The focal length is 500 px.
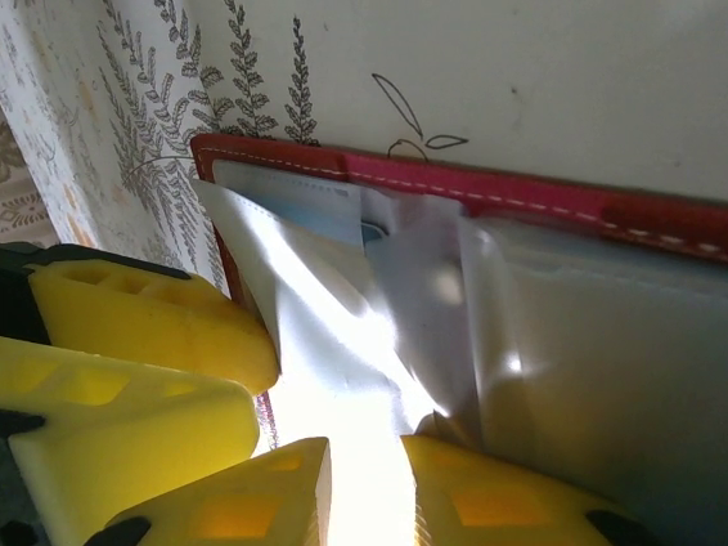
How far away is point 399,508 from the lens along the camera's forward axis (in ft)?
0.374

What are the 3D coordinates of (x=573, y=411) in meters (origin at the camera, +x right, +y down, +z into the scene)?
(0.027, 0.018, 0.064)

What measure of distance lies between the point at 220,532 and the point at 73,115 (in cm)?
23.1

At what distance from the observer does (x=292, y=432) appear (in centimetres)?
14.1

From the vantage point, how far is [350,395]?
107 millimetres

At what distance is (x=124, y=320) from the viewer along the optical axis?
0.124 metres

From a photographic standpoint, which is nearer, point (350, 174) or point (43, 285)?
point (350, 174)

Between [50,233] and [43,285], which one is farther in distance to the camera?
[50,233]

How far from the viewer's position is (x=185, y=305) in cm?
12.8

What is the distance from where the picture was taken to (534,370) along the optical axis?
2.60 inches

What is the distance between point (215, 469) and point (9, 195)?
58.0 cm

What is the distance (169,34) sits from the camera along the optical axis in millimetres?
118

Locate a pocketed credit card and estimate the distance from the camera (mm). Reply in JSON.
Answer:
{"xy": [313, 201], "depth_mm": 91}

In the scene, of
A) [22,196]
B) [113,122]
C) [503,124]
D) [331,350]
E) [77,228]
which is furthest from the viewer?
[22,196]

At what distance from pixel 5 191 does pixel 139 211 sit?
0.443 meters

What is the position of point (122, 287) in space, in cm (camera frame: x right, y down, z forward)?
(-6.3, 0.4, 12.9)

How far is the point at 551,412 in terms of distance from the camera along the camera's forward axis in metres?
0.067

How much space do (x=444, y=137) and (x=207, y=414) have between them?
0.065 m
